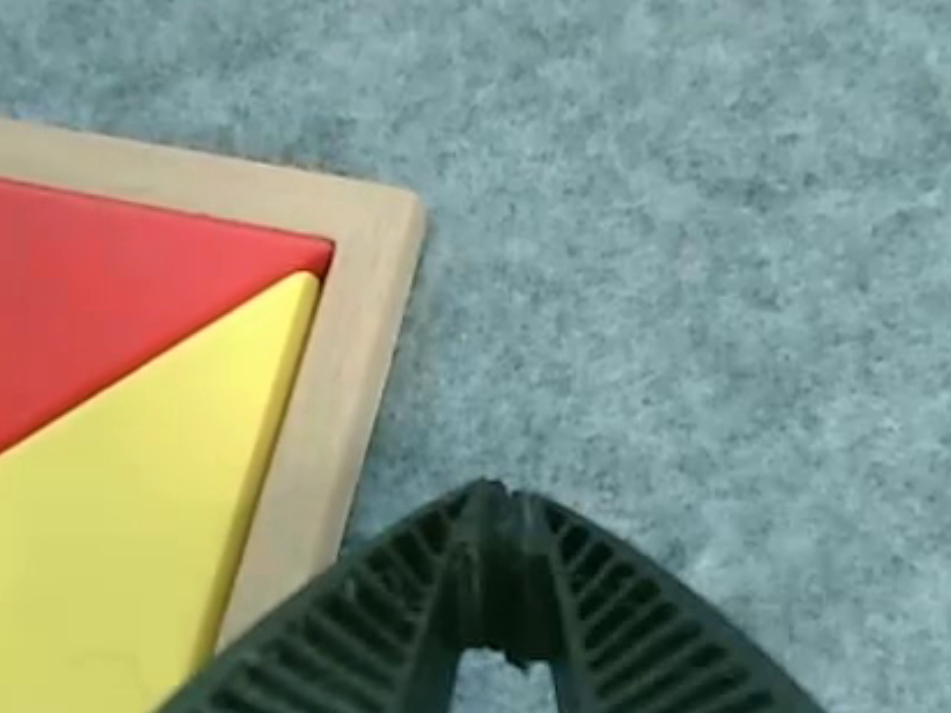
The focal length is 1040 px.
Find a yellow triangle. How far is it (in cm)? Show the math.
Location: (63, 575)
Opposite edges: (74, 410), (214, 637)
Size in the image = √((214 - 74)² + (637 - 410)²) = 267 px
Actual size ≈ 3.7 cm
Depth = focal length · actual size / size in the image = 1040 · 3.7 / 267 = 14.4 cm
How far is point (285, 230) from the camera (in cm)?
15.2
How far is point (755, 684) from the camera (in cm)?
9.1
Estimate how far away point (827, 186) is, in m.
0.155
